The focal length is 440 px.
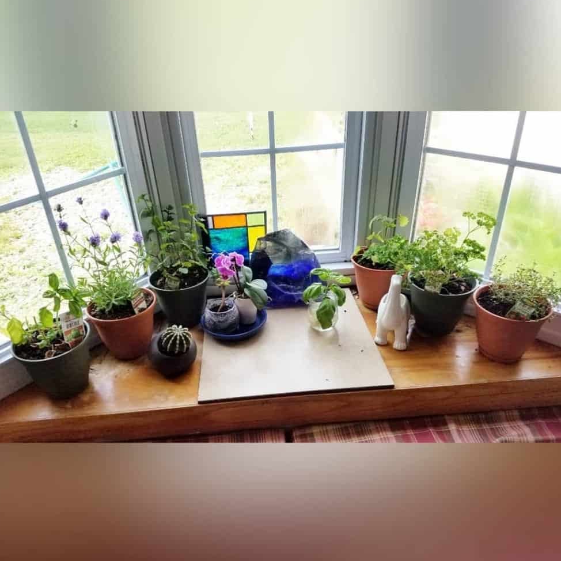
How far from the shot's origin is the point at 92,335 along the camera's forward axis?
130 centimetres

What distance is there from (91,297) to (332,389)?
2.25 feet

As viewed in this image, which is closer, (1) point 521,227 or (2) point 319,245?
(1) point 521,227

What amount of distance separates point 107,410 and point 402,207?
1.06 metres

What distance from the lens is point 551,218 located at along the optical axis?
48.1 inches

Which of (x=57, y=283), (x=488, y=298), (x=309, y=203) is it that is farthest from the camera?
(x=309, y=203)

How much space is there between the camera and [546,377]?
3.91 feet

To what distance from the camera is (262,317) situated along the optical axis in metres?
1.37

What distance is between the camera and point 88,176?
3.95 feet

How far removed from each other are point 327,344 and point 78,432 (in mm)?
708

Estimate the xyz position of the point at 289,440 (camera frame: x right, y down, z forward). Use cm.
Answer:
(2, 44, 122)

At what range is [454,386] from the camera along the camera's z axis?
3.90ft

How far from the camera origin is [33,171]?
3.57 ft

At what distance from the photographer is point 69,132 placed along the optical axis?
3.65 feet

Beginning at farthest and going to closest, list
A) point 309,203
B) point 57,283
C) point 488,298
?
point 309,203, point 488,298, point 57,283

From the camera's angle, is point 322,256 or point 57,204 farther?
point 322,256

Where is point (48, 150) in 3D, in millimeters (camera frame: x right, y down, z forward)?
(-579, -325, 1094)

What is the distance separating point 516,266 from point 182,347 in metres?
1.00

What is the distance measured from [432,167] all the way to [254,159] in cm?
56

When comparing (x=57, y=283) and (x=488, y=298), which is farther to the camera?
(x=488, y=298)

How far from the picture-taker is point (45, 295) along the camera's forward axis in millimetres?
1043

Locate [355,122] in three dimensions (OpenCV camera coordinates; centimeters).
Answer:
(23, -48, 135)

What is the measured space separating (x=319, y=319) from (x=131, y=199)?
0.66m
